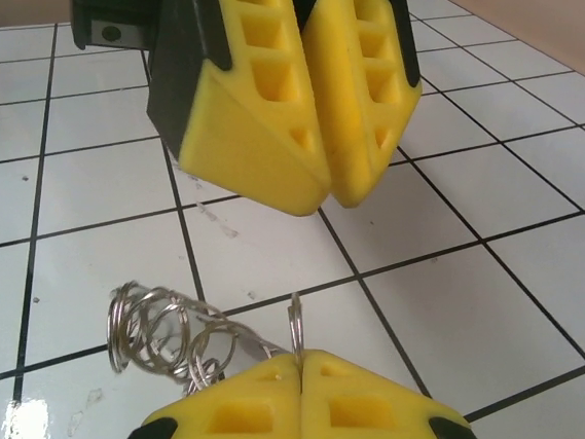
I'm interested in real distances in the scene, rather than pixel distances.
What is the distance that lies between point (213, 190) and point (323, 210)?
88mm

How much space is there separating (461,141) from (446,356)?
228 millimetres

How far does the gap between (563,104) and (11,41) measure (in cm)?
65.3

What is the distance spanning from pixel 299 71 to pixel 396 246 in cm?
21.1

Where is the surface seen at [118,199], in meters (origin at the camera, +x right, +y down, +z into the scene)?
(-0.132, -0.015, 0.308)

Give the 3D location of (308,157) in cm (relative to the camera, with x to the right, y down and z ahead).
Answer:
(0.4, -1.4, 9.3)

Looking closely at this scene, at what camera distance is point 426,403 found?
6.6 cm

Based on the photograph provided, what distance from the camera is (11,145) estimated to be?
0.35 meters

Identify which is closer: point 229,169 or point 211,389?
point 211,389

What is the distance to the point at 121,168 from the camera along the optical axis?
0.34 meters

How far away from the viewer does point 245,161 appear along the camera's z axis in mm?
97

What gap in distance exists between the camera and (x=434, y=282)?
10.45 inches

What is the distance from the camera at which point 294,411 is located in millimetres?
65

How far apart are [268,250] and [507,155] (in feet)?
0.80

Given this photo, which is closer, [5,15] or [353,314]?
[353,314]

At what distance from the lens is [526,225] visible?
0.31 meters

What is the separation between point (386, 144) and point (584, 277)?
9.77 inches

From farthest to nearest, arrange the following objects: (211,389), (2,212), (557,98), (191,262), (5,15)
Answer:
(5,15), (557,98), (2,212), (191,262), (211,389)

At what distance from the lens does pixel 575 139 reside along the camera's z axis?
39.4cm

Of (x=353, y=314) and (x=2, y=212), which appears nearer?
(x=353, y=314)

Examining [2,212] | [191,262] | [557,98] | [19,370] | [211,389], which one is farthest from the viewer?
[557,98]

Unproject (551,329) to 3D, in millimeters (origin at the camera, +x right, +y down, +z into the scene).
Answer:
(158, 67, 244)

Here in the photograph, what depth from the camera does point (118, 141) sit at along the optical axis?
36.1 cm
